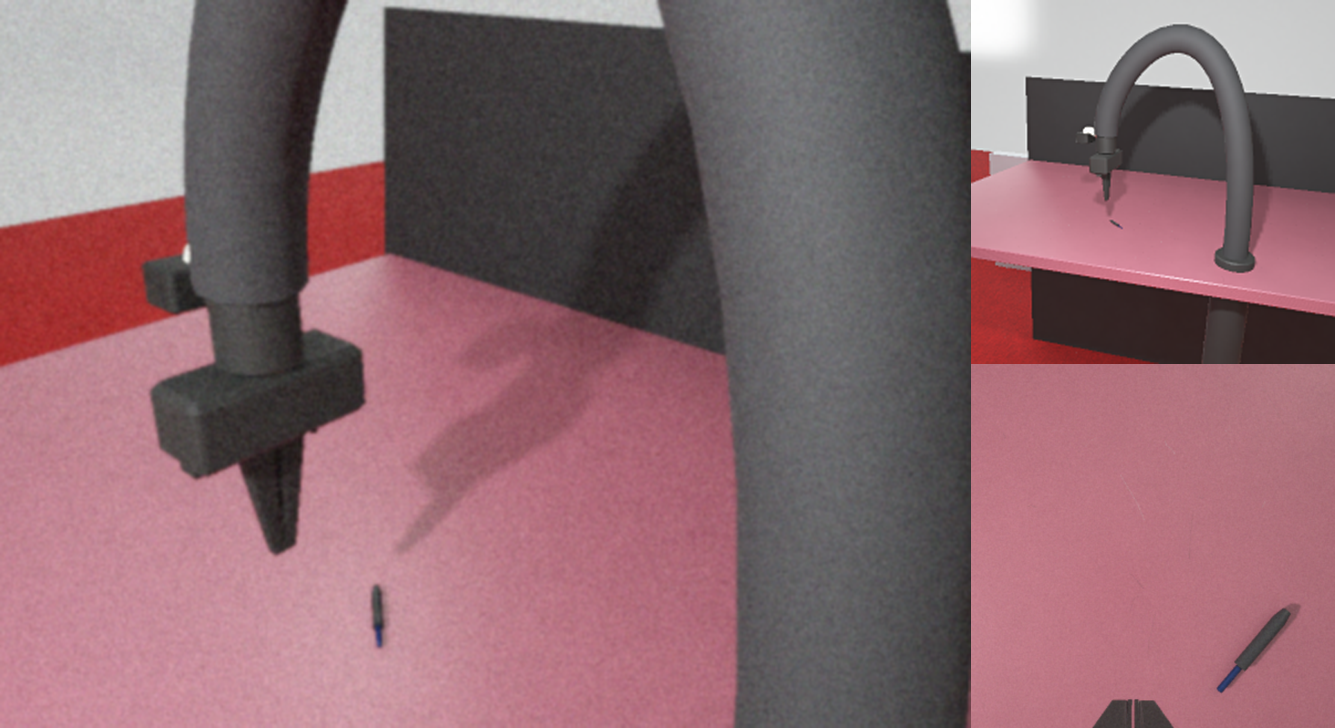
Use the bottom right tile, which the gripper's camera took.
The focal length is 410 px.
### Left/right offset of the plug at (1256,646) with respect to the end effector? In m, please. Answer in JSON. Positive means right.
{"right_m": 0.067}

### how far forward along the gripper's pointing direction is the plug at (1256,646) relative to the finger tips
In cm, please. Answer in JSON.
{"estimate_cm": 8.7}

